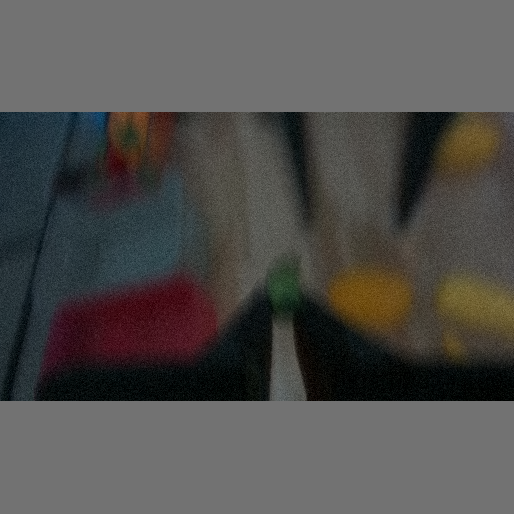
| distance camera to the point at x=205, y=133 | 46.1 cm |
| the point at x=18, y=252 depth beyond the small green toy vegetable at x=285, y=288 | 168.5 cm |
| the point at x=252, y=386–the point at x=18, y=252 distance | 235.4 cm |
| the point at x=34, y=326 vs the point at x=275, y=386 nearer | The point at x=275, y=386 |
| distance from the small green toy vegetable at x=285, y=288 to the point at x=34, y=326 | 189.6 cm |
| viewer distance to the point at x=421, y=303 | 27.0 cm |
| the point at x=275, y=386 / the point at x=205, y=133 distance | 40.6 cm |
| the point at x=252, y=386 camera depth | 4.4 cm |
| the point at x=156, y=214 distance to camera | 39.4 cm |
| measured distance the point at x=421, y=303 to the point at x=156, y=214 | 35.3 cm |
